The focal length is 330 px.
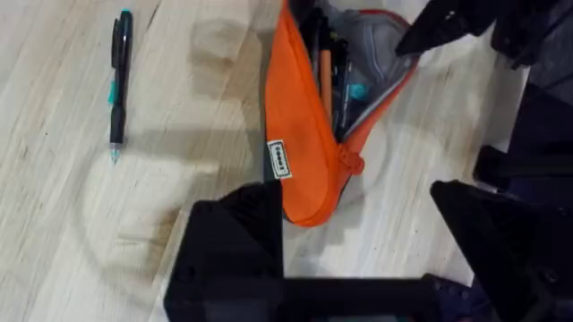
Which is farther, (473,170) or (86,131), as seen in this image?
(473,170)

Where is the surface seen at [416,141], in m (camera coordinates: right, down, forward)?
(0.159, -0.027, 0.390)

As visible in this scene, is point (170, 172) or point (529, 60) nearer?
point (170, 172)

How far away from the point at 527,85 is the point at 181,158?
17.65 inches

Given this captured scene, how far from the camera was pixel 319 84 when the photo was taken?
0.322 metres

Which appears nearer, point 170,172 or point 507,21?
point 170,172

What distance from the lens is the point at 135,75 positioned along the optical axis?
0.321m

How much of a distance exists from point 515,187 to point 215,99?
0.377 m

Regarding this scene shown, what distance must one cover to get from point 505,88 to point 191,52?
393 mm

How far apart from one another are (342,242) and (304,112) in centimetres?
17.2

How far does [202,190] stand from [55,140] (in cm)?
14.1

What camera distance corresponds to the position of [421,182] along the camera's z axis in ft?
1.280

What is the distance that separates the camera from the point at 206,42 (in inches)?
13.28

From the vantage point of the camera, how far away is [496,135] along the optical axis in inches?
16.42

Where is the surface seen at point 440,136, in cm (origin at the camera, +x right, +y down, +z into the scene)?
(19.2, -3.4, 39.8)

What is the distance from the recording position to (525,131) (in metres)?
0.426

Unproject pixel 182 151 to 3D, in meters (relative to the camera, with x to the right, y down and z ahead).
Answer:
(-0.103, -0.013, 0.329)

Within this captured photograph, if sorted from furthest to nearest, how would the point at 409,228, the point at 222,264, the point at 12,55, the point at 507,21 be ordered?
the point at 507,21, the point at 409,228, the point at 12,55, the point at 222,264

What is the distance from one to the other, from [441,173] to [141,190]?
1.118 ft

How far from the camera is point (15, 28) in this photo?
299mm

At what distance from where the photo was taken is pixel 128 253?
0.316 meters

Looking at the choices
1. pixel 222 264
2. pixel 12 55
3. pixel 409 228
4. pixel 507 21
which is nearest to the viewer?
pixel 222 264

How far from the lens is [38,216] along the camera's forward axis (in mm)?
299
